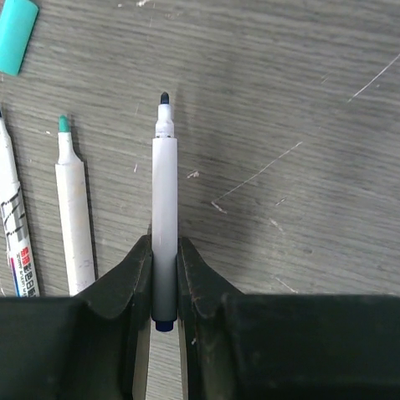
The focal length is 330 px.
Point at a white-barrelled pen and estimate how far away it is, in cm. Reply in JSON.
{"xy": [164, 167], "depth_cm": 11.3}
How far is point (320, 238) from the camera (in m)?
0.141
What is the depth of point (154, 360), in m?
0.172
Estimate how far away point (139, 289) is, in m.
0.086
